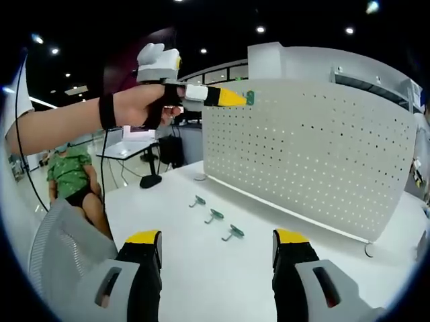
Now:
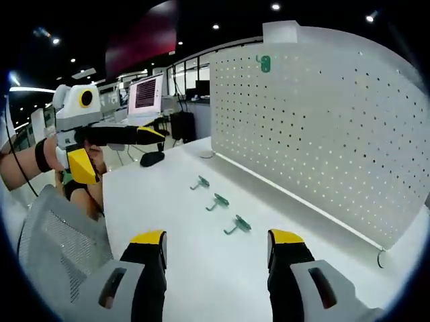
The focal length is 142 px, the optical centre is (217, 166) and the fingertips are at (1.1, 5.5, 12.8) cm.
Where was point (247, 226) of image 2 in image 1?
[241, 233]
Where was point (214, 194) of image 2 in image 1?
[210, 210]
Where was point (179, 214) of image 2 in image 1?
[181, 227]
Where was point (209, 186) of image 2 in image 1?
[205, 204]
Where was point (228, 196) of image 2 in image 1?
[222, 211]
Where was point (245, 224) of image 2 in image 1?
[238, 232]
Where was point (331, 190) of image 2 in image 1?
[317, 201]
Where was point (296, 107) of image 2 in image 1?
[278, 134]
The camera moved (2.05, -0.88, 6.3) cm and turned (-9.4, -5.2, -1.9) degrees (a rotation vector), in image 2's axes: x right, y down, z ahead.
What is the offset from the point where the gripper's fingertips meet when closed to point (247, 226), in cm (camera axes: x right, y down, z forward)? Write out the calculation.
Match in image 1: (241, 233)
Lens distortion: too large to triangulate
Estimated depth ≈ 25.3 cm
Right of the camera ≈ 5.9 cm
Down from the camera ≈ 11.7 cm
Offset = (right, down, depth) - fingertips = (5.9, 11.7, 25.3) - (1.1, 5.5, 12.8) = (4.8, 6.2, 12.5) cm
If I closed now, would that point be between the fingertips? no
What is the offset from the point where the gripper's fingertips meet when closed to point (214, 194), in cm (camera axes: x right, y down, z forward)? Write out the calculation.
Match in image 1: (210, 210)
Lens distortion: small
With the camera's turn undone = (210, 210) rotated by (9.4, 5.2, 1.9) degrees = (222, 185)
Shift in y = 185 - 194 = -9 px, too small to triangulate
Estimated depth ≈ 33.3 cm
Right of the camera ≈ -0.6 cm
Down from the camera ≈ 6.8 cm
Offset = (right, down, depth) - fingertips = (-0.6, 6.8, 33.3) - (1.1, 5.5, 12.8) = (-1.7, 1.3, 20.5) cm
If I closed now, would that point be between the fingertips? no
